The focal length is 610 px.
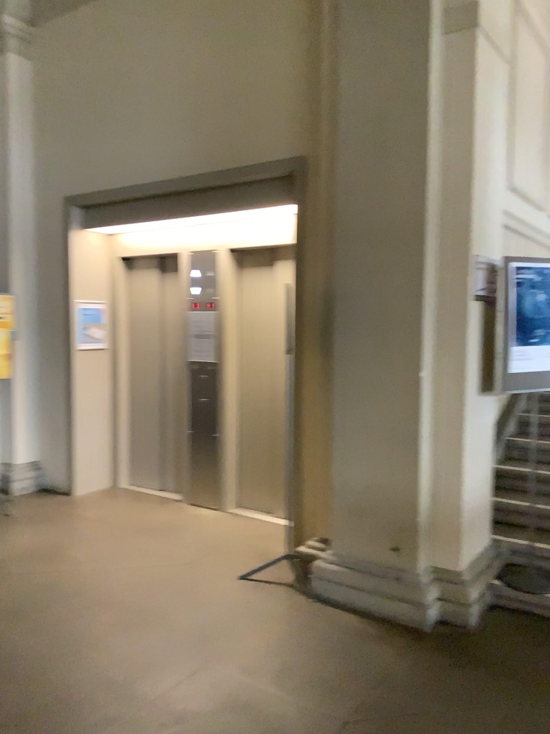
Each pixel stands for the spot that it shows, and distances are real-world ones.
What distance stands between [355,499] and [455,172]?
6.11ft

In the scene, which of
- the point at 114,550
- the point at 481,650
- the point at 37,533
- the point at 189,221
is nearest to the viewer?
the point at 481,650

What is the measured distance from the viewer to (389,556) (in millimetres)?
3334

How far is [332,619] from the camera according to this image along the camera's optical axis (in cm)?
322

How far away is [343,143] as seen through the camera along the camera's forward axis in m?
3.38

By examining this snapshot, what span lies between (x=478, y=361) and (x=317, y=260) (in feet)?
3.71

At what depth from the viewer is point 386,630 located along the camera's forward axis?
3.10m

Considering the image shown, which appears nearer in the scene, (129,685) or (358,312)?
(129,685)

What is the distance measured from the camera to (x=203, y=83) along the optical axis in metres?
4.50

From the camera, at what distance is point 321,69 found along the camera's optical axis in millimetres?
3629

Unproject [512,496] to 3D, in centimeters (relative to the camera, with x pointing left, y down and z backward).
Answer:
(-157, 90, -400)

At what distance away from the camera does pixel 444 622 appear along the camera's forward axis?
313 centimetres

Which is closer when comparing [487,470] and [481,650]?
[481,650]

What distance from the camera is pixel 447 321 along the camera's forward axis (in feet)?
10.7

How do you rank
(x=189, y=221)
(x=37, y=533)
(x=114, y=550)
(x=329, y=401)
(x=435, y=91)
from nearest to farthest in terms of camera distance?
1. (x=435, y=91)
2. (x=329, y=401)
3. (x=114, y=550)
4. (x=37, y=533)
5. (x=189, y=221)

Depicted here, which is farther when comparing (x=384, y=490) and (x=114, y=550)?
(x=114, y=550)

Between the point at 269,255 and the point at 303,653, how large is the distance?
3040 millimetres

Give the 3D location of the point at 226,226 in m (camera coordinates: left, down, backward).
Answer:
(0.38, -1.05, -4.84)

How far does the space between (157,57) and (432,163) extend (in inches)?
107

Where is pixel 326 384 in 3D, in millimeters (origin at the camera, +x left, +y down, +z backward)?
(-315, 151, -3627)

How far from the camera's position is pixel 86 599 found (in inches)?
135

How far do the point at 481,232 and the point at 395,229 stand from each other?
50 cm

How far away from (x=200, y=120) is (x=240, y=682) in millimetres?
3712
